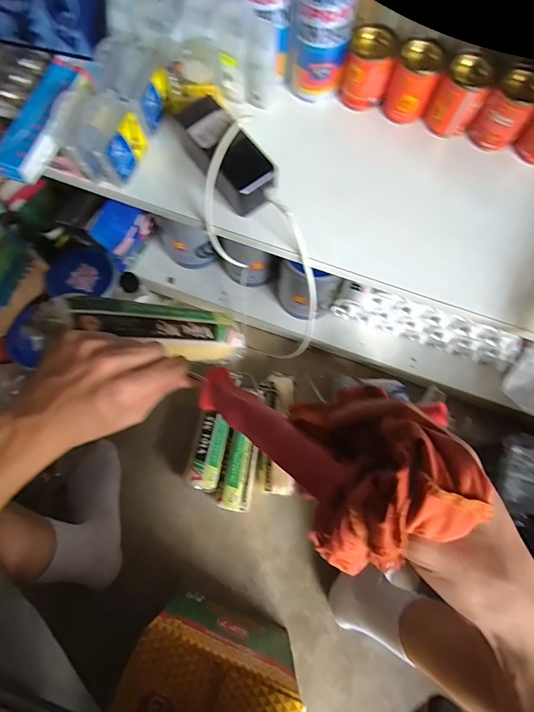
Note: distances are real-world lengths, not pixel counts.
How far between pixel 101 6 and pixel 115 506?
26.66 inches

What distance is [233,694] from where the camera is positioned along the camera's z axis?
43.2 centimetres

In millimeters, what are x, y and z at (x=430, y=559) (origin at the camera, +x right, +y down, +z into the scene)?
(83, 103, 190)

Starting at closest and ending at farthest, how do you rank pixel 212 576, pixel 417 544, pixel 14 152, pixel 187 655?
1. pixel 417 544
2. pixel 14 152
3. pixel 187 655
4. pixel 212 576

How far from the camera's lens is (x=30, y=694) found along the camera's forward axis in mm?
326

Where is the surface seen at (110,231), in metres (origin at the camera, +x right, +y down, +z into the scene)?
(-0.263, -0.208, 0.630)

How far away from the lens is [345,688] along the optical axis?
0.61m

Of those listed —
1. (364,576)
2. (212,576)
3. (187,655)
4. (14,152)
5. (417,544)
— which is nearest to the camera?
(417,544)

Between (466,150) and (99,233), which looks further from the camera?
(99,233)

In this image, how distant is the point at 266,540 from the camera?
2.179ft

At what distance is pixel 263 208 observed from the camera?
0.44 metres

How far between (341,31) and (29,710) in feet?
2.36

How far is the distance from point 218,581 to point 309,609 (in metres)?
0.16

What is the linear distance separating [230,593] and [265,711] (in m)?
0.22

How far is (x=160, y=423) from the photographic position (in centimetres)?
70.4

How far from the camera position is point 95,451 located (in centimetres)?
65.1

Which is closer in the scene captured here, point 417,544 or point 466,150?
point 417,544

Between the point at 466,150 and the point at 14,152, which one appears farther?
the point at 466,150

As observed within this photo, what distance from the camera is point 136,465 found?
2.246ft

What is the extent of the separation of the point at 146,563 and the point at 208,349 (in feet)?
1.47

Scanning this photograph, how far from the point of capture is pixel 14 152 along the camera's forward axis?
0.40 m

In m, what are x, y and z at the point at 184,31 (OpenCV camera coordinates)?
(-0.092, -0.360, 0.415)

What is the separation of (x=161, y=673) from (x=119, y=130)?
24.77 inches
